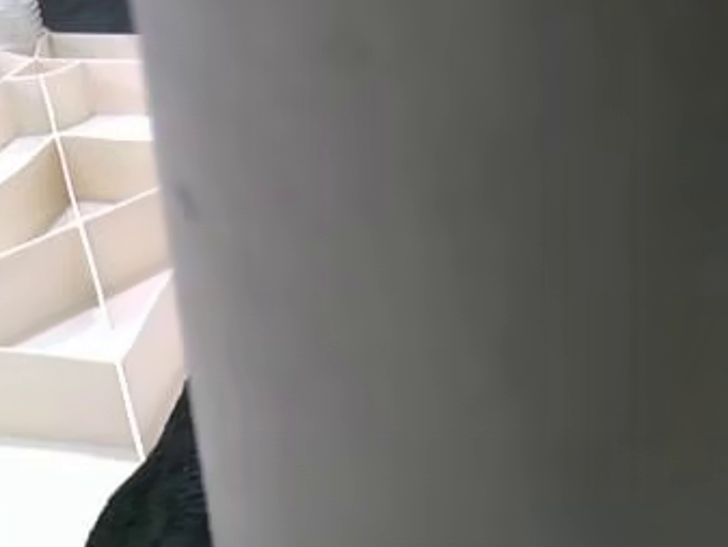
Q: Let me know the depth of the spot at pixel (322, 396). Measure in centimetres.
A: 5.4 cm.
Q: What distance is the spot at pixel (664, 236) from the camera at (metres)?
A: 0.045 m.
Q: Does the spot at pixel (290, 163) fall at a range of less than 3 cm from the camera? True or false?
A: False.
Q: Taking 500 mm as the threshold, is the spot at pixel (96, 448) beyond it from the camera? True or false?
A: False.
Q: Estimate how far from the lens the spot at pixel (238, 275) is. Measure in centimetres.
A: 5.5 cm.
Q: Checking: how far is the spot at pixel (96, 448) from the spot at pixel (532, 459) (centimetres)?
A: 18.1 cm.
